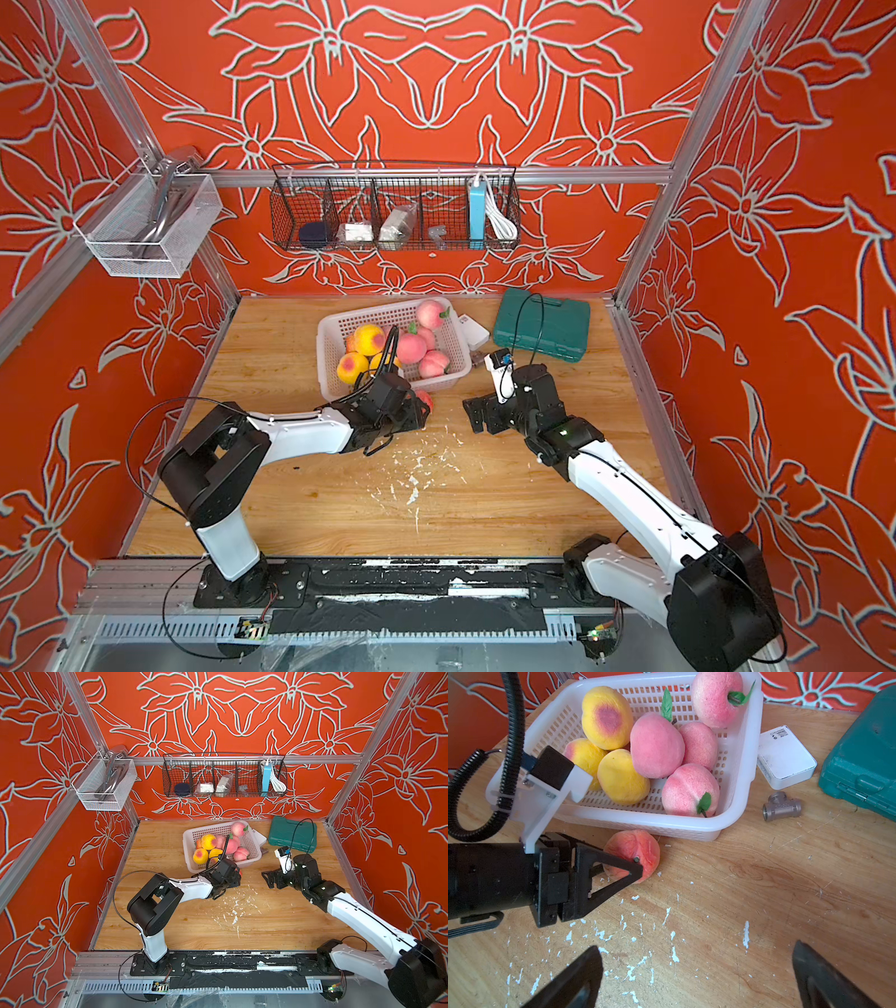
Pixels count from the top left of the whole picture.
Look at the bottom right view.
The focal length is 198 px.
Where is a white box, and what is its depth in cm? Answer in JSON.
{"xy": [785, 757], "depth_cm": 31.8}
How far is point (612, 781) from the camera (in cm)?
29.3
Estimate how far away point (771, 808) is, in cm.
28.0
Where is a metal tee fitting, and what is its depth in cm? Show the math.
Location: (782, 808)
Opposite edges: (762, 808), (800, 801)
Apparent size = √((800 − 762)² + (808 − 801)²) = 39 px
Physical size ≈ 5.3 cm
Distance from the camera = focal length × physical size ÷ apparent size = 198 × 5.3 ÷ 39 = 26.9 cm
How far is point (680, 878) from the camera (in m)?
0.28
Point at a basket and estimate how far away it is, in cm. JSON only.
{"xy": [656, 746], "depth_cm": 24.7}
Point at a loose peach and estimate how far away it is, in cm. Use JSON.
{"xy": [632, 845], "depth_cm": 24.2}
